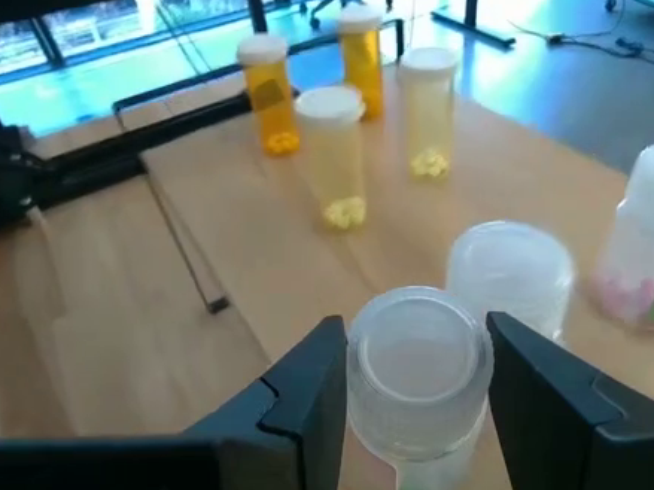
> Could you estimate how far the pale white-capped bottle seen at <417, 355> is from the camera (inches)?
3.8 inches
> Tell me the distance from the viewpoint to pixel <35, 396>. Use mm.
361 millimeters
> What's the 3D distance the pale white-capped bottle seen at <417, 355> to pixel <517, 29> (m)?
3.314 meters
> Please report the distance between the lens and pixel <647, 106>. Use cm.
211.8 centimeters
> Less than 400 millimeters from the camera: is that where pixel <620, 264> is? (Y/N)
Y
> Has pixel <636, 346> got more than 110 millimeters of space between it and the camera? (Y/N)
Y
